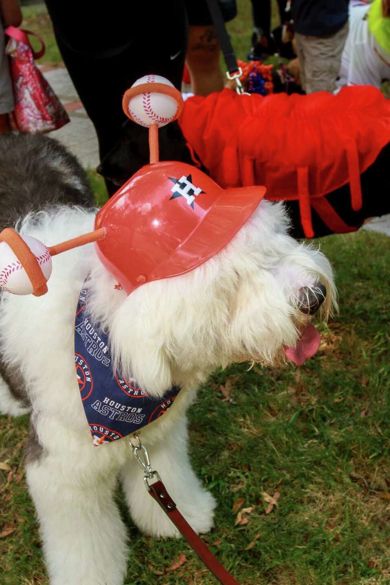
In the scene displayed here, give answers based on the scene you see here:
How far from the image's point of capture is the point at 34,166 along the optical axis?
2227 millimetres

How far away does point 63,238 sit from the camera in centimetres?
174

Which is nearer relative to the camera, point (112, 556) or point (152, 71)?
point (112, 556)

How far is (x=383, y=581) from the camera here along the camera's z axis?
2.01 metres

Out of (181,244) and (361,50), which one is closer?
(181,244)

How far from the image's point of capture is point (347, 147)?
228 centimetres

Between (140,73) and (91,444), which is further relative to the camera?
(140,73)

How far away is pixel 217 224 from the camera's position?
4.53 ft

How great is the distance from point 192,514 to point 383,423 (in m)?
0.96

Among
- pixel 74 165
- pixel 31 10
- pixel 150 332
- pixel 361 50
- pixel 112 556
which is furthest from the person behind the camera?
pixel 31 10

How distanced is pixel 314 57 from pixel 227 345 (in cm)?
332

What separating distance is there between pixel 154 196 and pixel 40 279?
0.35m

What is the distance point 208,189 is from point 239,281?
0.25 meters

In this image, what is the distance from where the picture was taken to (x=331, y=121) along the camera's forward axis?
237 cm

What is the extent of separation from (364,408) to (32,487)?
5.09ft

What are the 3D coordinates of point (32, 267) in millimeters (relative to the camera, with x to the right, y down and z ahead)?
(-328, -50, 1198)

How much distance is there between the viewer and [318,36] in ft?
13.2

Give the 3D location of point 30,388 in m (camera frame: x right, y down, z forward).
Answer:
(-0.48, 0.28, 1.70)

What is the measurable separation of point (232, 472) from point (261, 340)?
4.18 ft

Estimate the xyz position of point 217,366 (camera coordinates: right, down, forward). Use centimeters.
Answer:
(6, 20, 158)

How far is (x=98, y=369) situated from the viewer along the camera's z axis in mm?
1543

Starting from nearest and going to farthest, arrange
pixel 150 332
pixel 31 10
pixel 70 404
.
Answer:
1. pixel 150 332
2. pixel 70 404
3. pixel 31 10

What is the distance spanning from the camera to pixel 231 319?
1398mm
